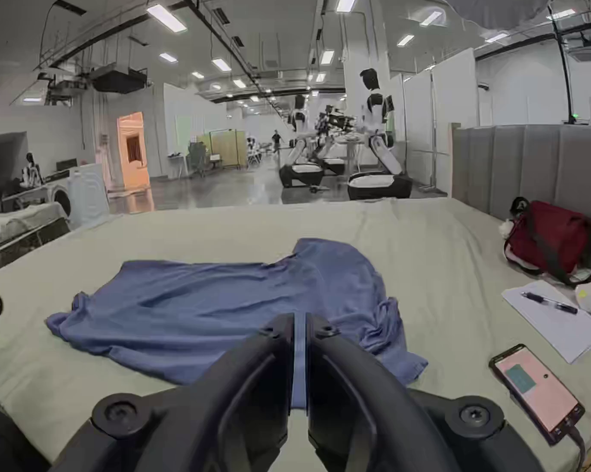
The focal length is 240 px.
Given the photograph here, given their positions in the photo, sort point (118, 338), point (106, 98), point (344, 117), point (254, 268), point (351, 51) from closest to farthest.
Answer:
point (118, 338)
point (254, 268)
point (344, 117)
point (351, 51)
point (106, 98)

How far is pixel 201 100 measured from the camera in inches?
277.90

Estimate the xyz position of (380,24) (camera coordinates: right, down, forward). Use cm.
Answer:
(212.9, -527.7, 429.7)

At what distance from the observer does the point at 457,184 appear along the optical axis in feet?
3.213

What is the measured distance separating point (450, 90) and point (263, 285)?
10.336ft

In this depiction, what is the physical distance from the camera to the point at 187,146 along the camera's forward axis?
274.06 inches

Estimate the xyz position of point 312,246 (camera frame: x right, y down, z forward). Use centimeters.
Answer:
(4.1, 2.5, 57.1)

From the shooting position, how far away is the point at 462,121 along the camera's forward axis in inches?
83.26

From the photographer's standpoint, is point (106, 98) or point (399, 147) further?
point (106, 98)

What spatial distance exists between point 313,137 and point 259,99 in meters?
4.561

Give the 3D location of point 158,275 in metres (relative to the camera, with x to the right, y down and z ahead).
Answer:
(-0.334, 0.101, 0.534)

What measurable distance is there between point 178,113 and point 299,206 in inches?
293.96

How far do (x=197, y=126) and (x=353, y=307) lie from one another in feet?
28.042

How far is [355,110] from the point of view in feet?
17.273

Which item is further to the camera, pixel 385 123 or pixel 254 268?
pixel 385 123

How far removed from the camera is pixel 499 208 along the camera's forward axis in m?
0.684

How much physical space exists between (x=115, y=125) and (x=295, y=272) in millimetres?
8609

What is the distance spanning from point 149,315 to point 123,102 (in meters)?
8.564

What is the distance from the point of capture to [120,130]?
603.2cm

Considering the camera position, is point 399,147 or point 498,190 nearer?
point 498,190

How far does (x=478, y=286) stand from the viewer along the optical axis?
39.8 cm

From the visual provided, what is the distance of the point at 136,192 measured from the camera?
208.81 inches

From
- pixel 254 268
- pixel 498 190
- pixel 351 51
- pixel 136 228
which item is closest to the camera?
pixel 254 268
